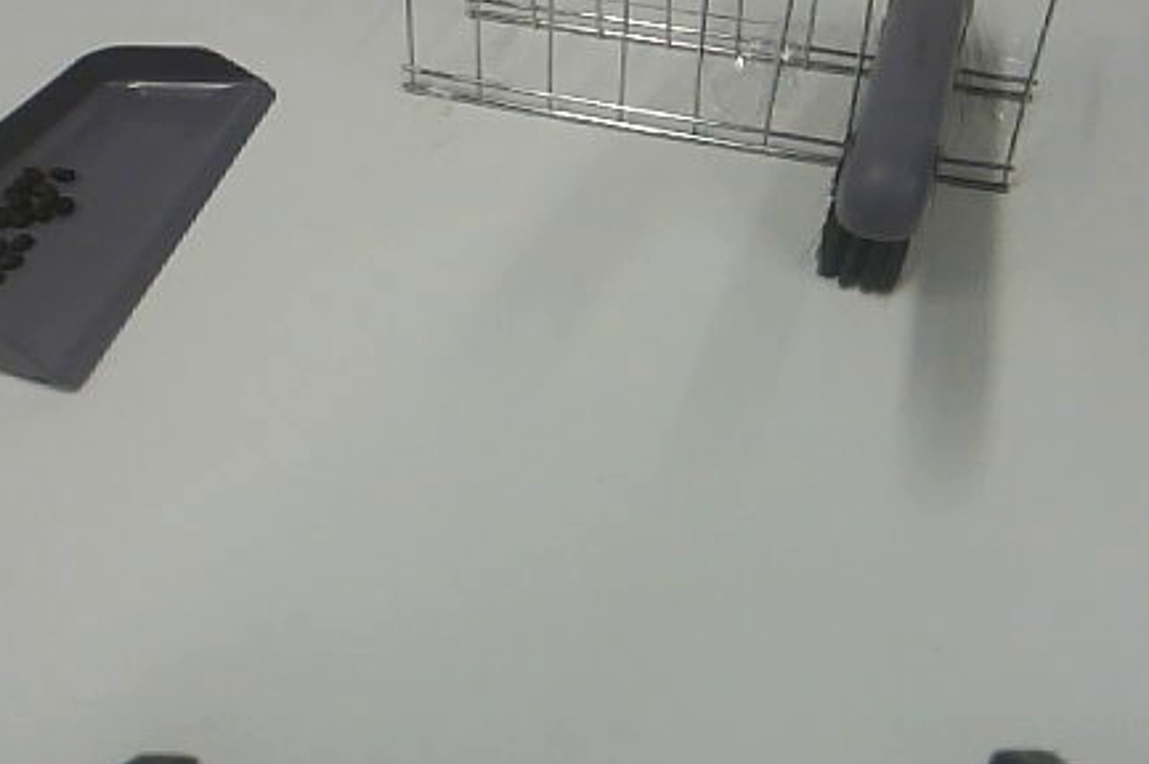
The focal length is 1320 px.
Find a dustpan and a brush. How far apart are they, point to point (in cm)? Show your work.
Dustpan: at (33, 213), depth ≈ 57.8 cm
Brush: at (906, 83), depth ≈ 47.0 cm
Difference in the image plane ≈ 35.2 cm
Depth difference = 57.8 - 47.0 = 10.8 cm
Total distance = sqrt(difference in the image plane^2 + depth difference^2) = sqrt(35.2^2 + 10.8^2) = 36.8 cm
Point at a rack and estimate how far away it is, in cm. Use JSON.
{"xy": [667, 30], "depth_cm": 70.1}
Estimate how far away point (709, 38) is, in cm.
69.8
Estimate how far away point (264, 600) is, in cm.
44.7
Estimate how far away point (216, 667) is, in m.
0.429
